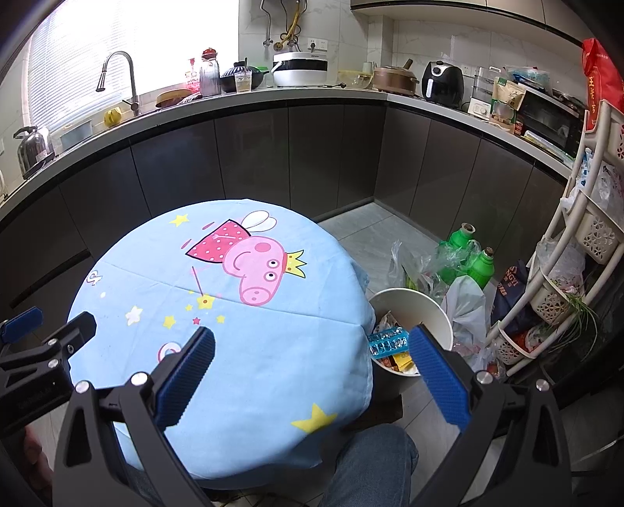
- So how far away from us is the surface at [325, 194] in this picture, in cm?
= 137
- Find the distance between the surface at [335, 246] and the camera. Answer in cm.
= 43
- need distance the surface at [319, 224] to the surface at [335, 246]
Answer in cm.
= 106
- Who's farther from the camera here, the surface at [319, 224] or the surface at [277, 183]?
= surface at [319, 224]
- Depth order question: does the surface at [282, 248] come after the surface at [418, 253] going away from the camera?
= No.
- What's the range from the camera to the surface at [392, 160], in cm?
= 138
